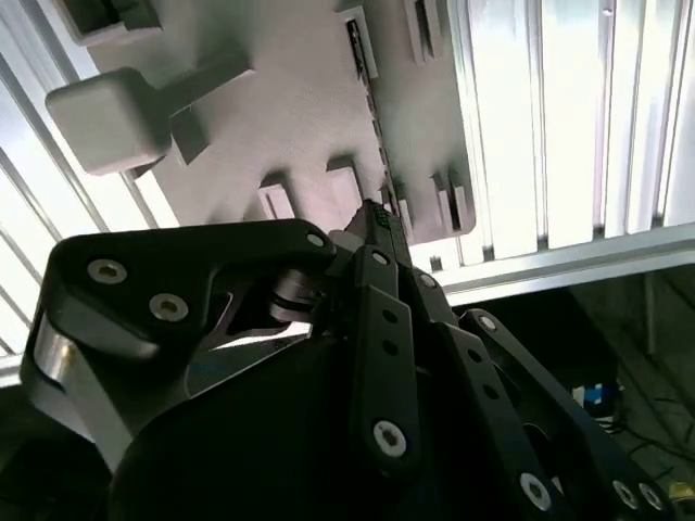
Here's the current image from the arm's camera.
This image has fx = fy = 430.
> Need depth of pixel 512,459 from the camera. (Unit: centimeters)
The depth is 7.1 cm.
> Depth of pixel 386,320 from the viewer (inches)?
It's roughly 3.7 in from the lens.
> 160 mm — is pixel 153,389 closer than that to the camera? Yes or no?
yes
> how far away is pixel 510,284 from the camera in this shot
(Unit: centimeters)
Roughly 33.6 cm.
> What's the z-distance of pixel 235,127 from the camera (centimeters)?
27.2 cm, roughly.
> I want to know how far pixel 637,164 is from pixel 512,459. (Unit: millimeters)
~284 mm
